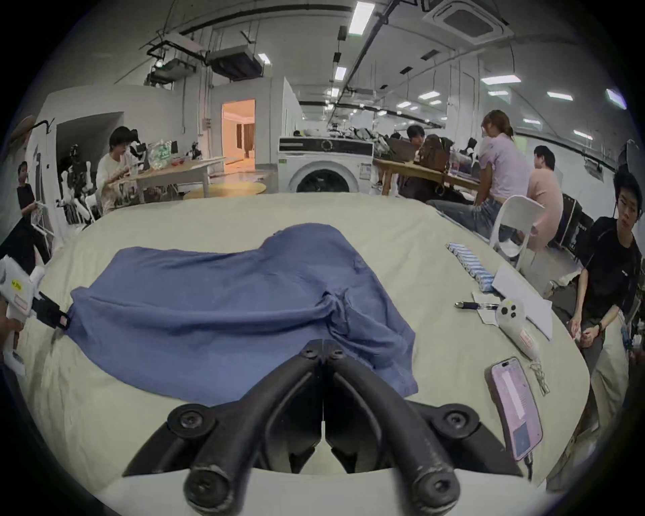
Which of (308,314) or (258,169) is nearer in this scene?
(308,314)

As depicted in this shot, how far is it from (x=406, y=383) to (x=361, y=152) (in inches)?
46.98

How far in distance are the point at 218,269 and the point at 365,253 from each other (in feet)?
0.995

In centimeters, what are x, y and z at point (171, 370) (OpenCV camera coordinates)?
(-18.5, 13.7, 15.8)

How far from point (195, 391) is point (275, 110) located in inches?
253.31

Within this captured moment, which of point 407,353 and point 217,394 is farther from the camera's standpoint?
point 407,353

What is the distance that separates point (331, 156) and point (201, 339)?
113.2cm

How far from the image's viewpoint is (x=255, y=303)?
27.3cm

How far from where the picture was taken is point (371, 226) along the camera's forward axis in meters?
0.545

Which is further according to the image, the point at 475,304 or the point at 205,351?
the point at 475,304

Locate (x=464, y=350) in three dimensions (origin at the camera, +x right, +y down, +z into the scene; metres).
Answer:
(0.207, 0.134, 0.207)

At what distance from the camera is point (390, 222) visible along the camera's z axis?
0.587m

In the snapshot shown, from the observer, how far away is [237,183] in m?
1.752

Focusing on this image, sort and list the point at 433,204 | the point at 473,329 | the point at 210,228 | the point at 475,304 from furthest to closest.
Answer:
the point at 433,204 → the point at 210,228 → the point at 475,304 → the point at 473,329

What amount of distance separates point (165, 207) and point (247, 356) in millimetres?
938

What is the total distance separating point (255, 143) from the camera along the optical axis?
197.83 inches

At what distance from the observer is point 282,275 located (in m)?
0.318

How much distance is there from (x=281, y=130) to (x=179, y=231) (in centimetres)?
587.7

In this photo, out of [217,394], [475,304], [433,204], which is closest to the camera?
[217,394]

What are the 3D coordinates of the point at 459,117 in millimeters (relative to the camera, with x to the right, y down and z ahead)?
(4149, -4279, 3723)

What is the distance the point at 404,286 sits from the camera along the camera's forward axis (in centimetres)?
32.5

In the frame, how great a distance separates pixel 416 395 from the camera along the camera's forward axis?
0.164 metres

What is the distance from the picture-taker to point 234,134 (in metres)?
4.785
